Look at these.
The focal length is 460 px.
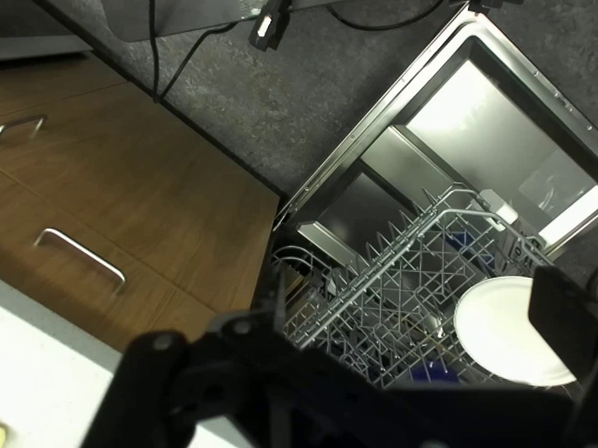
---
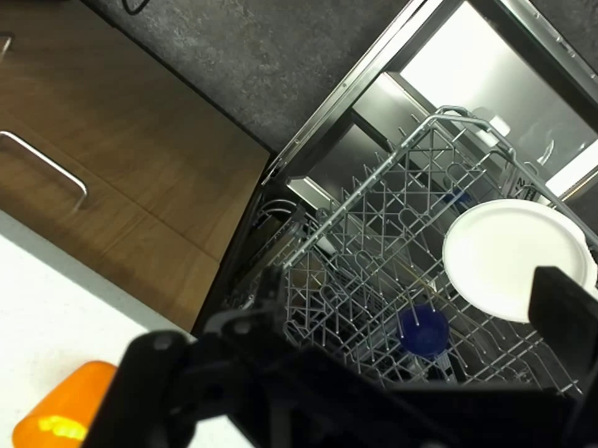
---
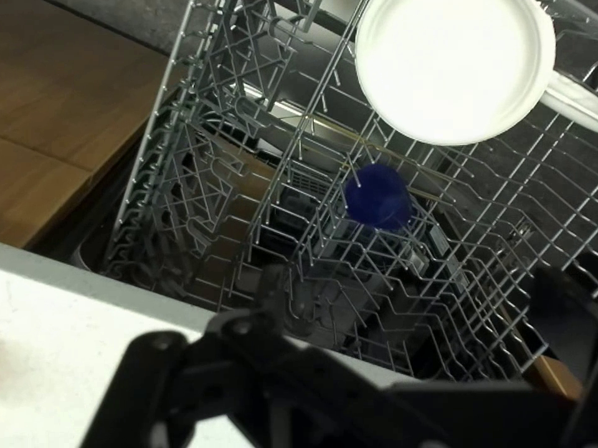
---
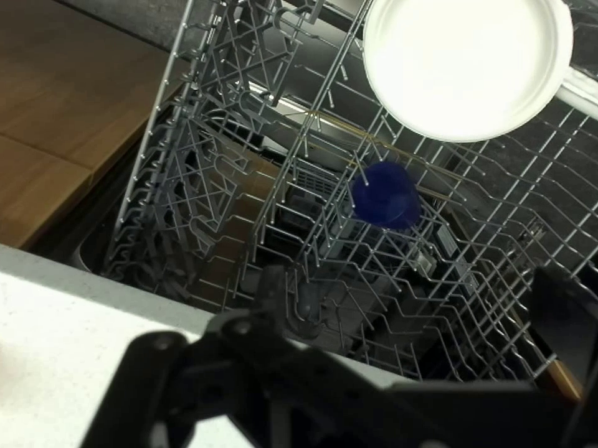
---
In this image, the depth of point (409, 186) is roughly 53.0 centimetres.
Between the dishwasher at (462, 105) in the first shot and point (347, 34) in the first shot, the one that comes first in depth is the dishwasher at (462, 105) in the first shot.
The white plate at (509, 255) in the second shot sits 57.7 centimetres from the camera.
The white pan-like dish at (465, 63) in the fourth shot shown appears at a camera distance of 41.6 centimetres.
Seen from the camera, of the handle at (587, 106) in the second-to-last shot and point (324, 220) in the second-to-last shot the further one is point (324, 220) in the second-to-last shot.
